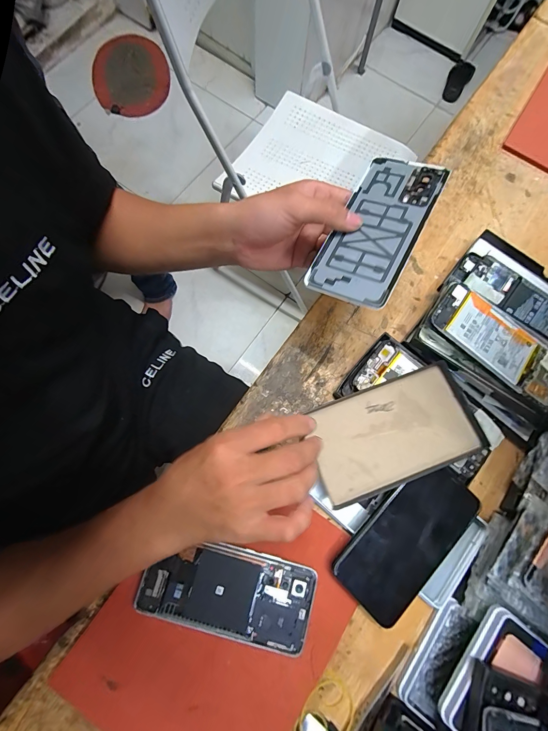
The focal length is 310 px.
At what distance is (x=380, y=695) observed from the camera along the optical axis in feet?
0.957

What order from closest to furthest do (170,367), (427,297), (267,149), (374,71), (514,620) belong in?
(514,620)
(427,297)
(170,367)
(267,149)
(374,71)

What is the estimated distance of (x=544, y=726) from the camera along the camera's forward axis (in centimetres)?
23.3

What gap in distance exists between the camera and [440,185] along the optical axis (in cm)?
28.3

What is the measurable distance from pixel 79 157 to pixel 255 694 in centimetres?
58.5

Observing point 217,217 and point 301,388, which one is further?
point 301,388

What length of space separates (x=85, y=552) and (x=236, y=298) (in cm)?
96.1

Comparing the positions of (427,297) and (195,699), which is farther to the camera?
(427,297)

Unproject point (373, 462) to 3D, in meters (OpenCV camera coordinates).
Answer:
(0.103, 0.100, 0.323)

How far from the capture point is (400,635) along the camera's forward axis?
0.999 ft

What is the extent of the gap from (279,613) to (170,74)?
5.518 feet

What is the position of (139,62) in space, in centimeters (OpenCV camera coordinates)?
(-52.9, -119.1, 123.1)

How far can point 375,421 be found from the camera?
0.336 metres

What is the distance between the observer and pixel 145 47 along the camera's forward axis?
1.216 m

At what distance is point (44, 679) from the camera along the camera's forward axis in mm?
280

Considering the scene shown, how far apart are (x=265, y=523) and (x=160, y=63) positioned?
5.520 ft

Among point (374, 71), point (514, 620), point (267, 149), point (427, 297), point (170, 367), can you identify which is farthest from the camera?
point (374, 71)

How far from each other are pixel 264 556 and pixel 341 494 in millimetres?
97

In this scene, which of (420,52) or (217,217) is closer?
(217,217)

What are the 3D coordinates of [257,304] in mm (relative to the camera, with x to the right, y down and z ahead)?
(-61, -222, 1135)

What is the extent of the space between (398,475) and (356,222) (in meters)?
0.247

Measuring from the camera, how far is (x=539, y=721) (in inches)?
9.26

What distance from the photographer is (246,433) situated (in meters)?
0.248
